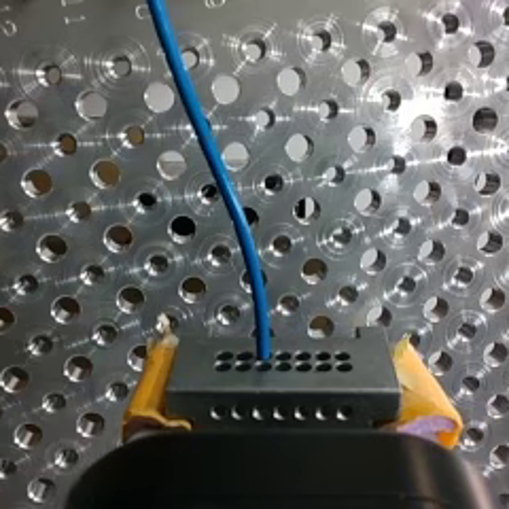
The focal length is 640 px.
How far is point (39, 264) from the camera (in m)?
0.197
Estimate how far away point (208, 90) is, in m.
0.192
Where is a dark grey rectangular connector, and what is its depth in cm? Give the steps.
Pixel: (325, 387)
Edges: (170, 378), (395, 378)
Apparent size = 395 − 170 = 225 px
Physical size ≈ 4.3 cm
Distance from the camera = focal length × physical size ÷ apparent size = 640 × 4.3 ÷ 225 = 12.2 cm
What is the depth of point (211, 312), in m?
0.208
